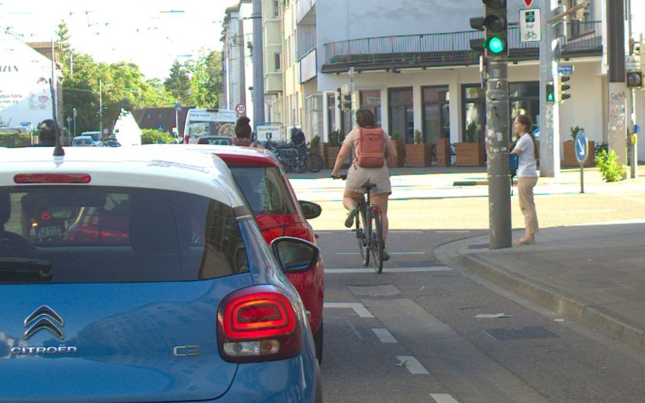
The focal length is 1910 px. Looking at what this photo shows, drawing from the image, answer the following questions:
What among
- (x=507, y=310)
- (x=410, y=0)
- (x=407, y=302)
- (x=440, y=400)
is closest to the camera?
(x=440, y=400)

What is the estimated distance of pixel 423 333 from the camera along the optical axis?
15.2 metres

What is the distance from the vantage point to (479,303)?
17.5m

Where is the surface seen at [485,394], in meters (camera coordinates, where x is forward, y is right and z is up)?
(11.52, 0.98, -1.16)

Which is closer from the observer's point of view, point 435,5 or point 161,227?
point 161,227

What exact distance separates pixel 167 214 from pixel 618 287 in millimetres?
11538

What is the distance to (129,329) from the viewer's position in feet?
18.5

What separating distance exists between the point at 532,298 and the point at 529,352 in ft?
14.2

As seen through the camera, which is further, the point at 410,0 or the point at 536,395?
the point at 410,0

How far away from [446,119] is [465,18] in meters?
6.44

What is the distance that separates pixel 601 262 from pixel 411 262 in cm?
357

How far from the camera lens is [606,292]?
16.5 metres

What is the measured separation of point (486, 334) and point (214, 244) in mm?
9291

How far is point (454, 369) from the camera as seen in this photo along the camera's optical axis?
12.7m

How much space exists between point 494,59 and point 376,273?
4553 centimetres

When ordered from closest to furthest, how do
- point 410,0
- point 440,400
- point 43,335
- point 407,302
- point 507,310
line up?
point 43,335 → point 440,400 → point 507,310 → point 407,302 → point 410,0

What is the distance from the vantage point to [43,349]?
558 centimetres

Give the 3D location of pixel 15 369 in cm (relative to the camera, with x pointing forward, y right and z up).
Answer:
(560, -90, -49)

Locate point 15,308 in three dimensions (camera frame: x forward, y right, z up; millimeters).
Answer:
(5635, -906, -313)

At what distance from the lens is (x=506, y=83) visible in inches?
2741

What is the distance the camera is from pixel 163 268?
5.84 meters

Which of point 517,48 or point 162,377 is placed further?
point 517,48

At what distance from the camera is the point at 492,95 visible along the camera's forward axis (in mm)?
70346
